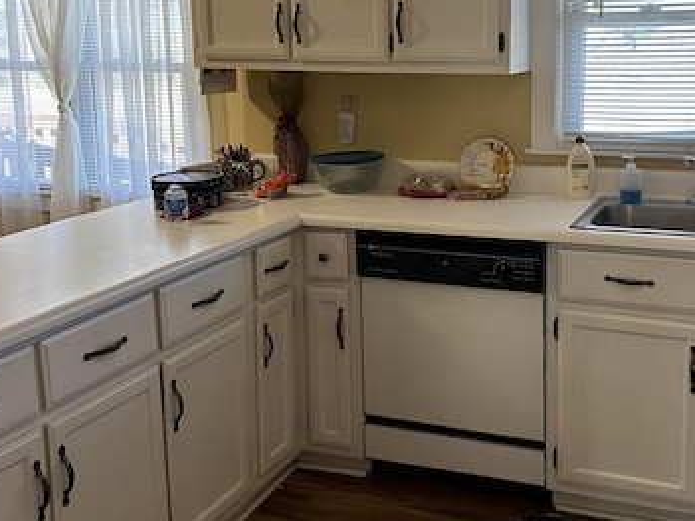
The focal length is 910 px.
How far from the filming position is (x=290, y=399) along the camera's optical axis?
3.06 metres

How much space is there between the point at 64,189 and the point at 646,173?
3.13 meters

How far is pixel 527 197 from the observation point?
315 centimetres

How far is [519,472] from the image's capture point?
113 inches

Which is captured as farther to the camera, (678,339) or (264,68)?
(264,68)

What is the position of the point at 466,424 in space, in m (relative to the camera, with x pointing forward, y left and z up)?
(2.93, -0.38, -0.52)

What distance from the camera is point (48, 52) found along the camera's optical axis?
479 centimetres

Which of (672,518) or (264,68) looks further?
(264,68)

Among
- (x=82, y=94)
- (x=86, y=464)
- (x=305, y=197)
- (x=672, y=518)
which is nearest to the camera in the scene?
(x=86, y=464)

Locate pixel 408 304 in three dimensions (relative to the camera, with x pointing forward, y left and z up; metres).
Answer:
(2.92, -0.20, -0.14)

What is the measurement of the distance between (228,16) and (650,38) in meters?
1.53

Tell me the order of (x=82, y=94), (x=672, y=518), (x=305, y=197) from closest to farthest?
(x=672, y=518)
(x=305, y=197)
(x=82, y=94)

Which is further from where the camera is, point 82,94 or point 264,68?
point 82,94

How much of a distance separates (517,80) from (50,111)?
9.30 feet

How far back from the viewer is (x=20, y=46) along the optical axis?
4.96 m

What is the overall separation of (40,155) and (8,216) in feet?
1.35

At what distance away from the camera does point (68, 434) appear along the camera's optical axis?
216cm

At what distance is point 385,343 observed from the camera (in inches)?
118

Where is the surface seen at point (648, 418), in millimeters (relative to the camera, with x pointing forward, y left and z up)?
(2642, -885, -466)

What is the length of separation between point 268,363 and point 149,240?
55 centimetres

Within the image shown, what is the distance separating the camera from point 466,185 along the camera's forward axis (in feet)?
10.6

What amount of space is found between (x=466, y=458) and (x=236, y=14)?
1.76 metres

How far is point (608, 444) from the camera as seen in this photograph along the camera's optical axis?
272 cm
